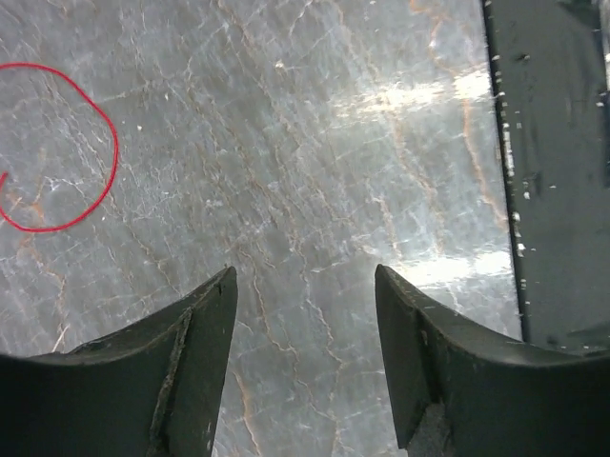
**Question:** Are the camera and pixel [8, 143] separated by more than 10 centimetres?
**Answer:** yes

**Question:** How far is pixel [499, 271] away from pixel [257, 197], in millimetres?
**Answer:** My estimate is 157 millimetres.

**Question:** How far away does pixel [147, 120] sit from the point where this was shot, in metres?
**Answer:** 0.235 metres or so.

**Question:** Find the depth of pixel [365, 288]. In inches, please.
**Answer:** It's 9.2 inches away.

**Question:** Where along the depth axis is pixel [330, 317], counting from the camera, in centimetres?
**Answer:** Close to 23.7 centimetres.

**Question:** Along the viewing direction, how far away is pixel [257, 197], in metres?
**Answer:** Close to 0.234 metres.

